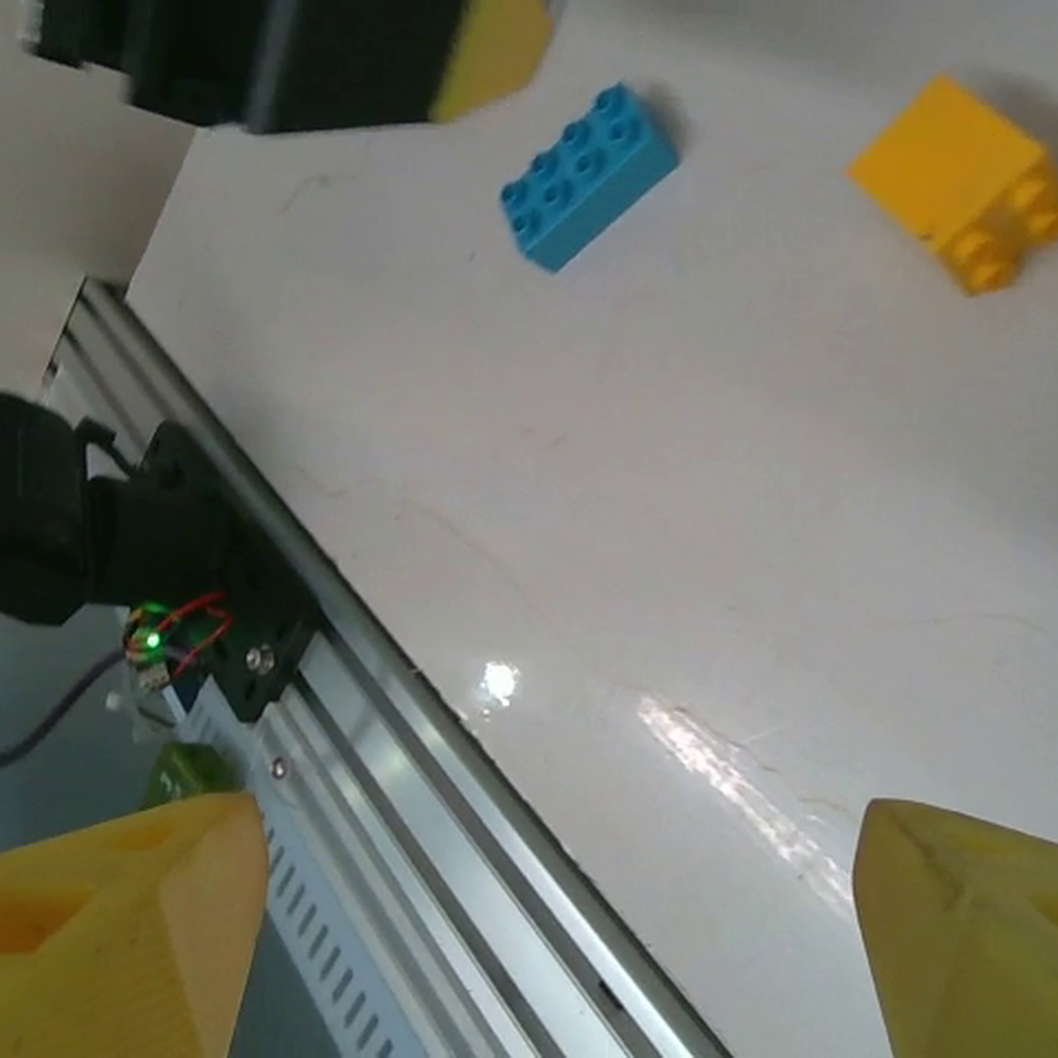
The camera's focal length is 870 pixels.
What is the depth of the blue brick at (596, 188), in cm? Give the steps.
Real size ≈ 3.6 cm
Opposite edges: (555, 144), (622, 215)
Apparent size = √((622 − 555)² + (215 − 144)²) = 98 px
Distance from the camera = focal length × real size ÷ apparent size = 870 × 3.6 ÷ 98 = 32.0 cm
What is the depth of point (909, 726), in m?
0.23
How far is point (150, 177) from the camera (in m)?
0.64
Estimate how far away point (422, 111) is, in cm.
17.4
